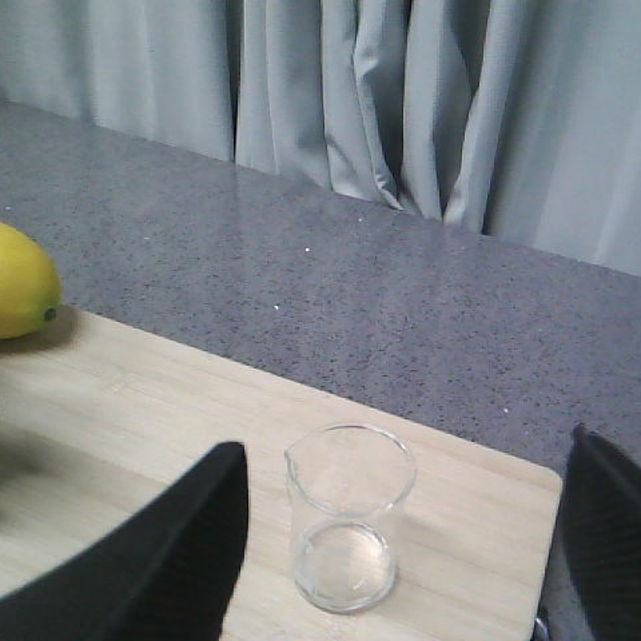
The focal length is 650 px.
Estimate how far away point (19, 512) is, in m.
0.286
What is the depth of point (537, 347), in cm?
48.7
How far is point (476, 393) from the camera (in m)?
0.429
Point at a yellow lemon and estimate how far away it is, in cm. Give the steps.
Pixel: (14, 279)
Endpoints: (22, 233), (22, 335)
Apparent size = 335 − 233 = 102 px
Physical size ≈ 5.9 cm
Distance = focal length × physical size / apparent size = 650 × 5.9 / 102 = 37.6 cm
